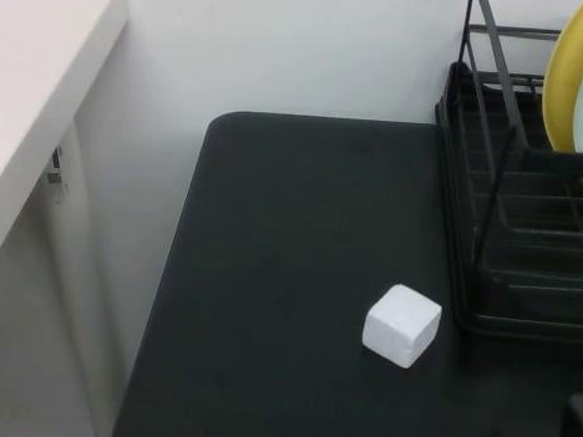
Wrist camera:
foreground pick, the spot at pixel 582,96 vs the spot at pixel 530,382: the spot at pixel 530,382
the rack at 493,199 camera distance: 46 cm
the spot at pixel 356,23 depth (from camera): 69 cm
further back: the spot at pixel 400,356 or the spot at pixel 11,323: the spot at pixel 11,323
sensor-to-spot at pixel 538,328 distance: 47 cm
